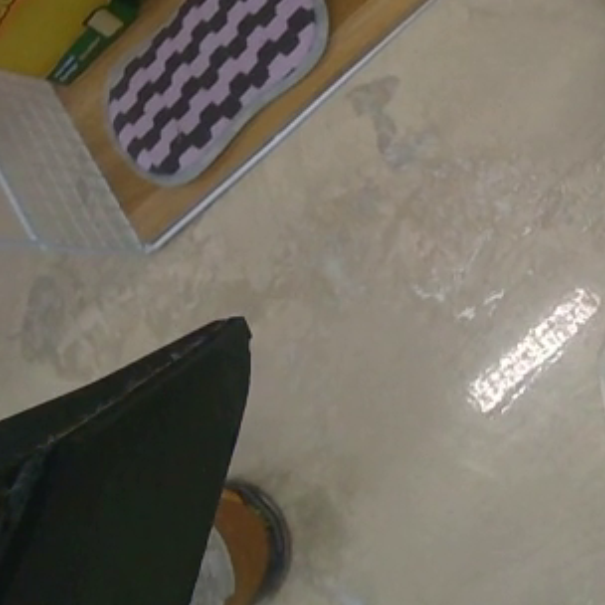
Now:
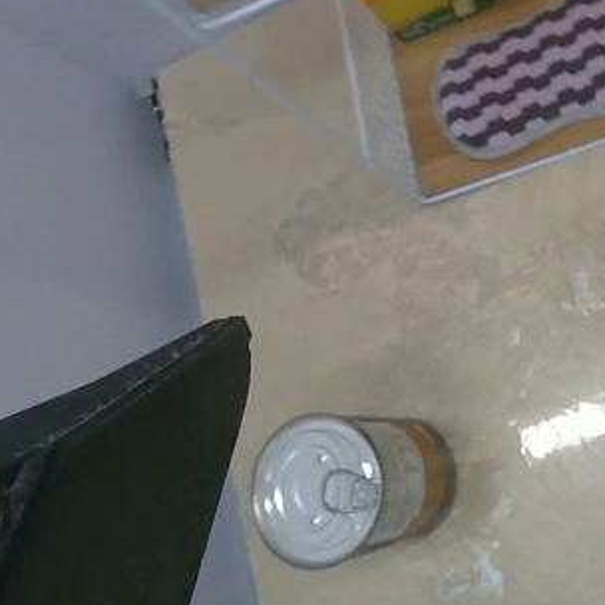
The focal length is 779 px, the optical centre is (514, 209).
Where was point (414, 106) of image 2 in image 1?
[101, 152]
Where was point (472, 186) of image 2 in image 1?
[191, 214]
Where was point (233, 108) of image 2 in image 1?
out of view
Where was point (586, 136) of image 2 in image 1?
[282, 116]
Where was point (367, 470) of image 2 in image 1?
hidden
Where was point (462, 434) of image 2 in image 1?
[277, 474]
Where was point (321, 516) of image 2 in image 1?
out of view
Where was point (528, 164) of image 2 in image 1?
[238, 168]
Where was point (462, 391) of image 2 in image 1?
[260, 431]
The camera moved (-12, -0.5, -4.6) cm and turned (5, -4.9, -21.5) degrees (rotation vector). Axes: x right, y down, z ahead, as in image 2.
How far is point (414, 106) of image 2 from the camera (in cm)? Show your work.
Same point in image 1: (101, 152)
Lens distortion: small
With the camera's turn undone = (101, 152) rotated by (-5, 4.9, 21.5) degrees = (219, 91)
Shift in x = 219 - 414 = -195 px
Pixels from centre = 219 - 514 = -295 px
Depth = (focal length * move right - pixels from centre * move ahead) / shift = (779 * (-12) - (-295) * (-4.6)) / (-195) = (-9348 - 1357) / (-195) = -10705 / (-195) = 54.9 cm
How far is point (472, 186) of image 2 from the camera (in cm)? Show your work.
Same point in image 1: (191, 214)
Lens distortion: small
With the camera's turn undone = (191, 214) rotated by (-5, 4.9, 21.5) degrees = (273, 176)
Shift in x = 273 - 472 = -199 px
Pixels from centre = 273 - 514 = -241 px
Depth = (focal length * move right - pixels from centre * move ahead) / shift = (779 * (-12) - (-241) * (-4.6)) / (-199) = (-9348 - 1108.6) / (-199) = -10456.6 / (-199) = 52.5 cm
